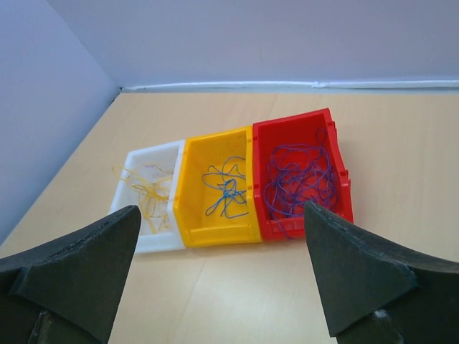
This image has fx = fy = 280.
Operator: How much distance separates the camera from the white bin seen at (165, 157) in centimeters? Return JSON.
Robot: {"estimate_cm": 51.4}
Operator: how long is the yellow bin seen at (201, 229) actually, not in the image
Answer in centimeters. Return JSON.
Robot: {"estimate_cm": 17.8}
Operator: the depth at the yellow bin seen at (201, 229) in centimeters? Return JSON.
Robot: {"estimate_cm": 41.4}
